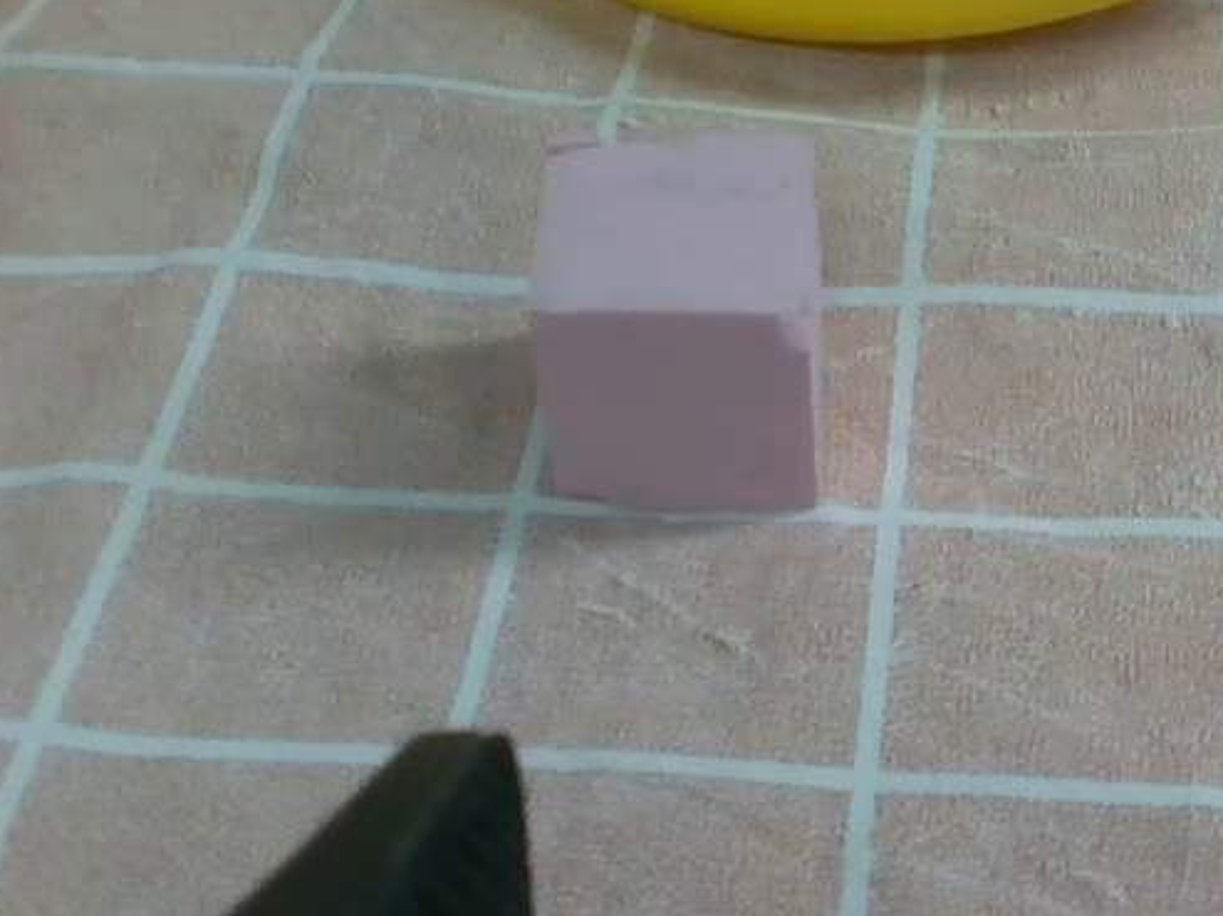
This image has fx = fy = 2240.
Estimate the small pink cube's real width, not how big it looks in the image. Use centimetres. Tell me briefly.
3.4 cm, roughly.
